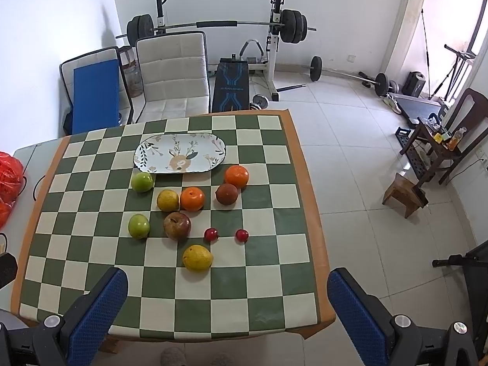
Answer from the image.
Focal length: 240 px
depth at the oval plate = 71.6 centimeters
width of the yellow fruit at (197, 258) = 6.6 centimeters
